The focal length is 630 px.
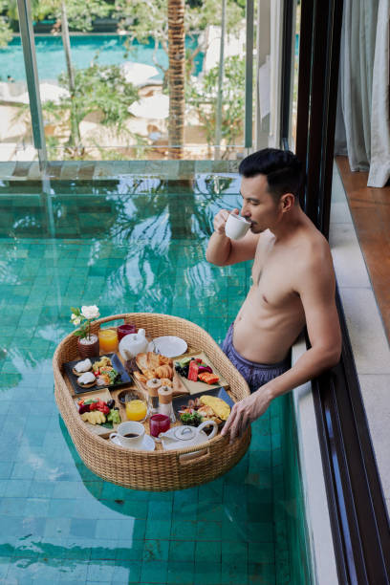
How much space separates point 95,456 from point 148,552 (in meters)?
0.43

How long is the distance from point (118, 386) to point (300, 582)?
1.21 meters

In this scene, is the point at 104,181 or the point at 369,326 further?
the point at 104,181

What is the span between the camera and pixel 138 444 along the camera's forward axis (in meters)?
2.52

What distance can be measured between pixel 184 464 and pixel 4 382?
1391mm

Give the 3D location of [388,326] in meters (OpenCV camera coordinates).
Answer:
(0.81, 0.14, 2.64)

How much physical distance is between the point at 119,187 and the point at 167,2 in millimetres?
2592

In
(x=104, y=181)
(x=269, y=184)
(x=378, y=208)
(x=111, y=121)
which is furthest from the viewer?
(x=111, y=121)

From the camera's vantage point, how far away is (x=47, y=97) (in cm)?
677

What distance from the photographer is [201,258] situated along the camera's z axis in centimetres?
471

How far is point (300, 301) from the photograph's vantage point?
257 cm

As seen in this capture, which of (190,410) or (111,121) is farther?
(111,121)

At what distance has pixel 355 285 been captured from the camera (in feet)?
9.71

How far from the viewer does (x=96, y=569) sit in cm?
233

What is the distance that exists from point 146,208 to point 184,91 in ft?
7.77

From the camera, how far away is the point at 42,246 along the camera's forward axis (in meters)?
4.91

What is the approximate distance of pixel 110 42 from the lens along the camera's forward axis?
7590mm

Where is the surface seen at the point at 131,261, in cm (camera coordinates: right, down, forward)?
(-47, -23, 471)

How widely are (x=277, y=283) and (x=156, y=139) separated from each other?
5059 mm

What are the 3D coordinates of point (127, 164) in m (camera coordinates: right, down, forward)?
(-0.67, -1.27, 6.30)

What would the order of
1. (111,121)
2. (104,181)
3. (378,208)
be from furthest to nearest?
(111,121) > (104,181) > (378,208)

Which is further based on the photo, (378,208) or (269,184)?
(378,208)

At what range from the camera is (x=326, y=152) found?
2.94m
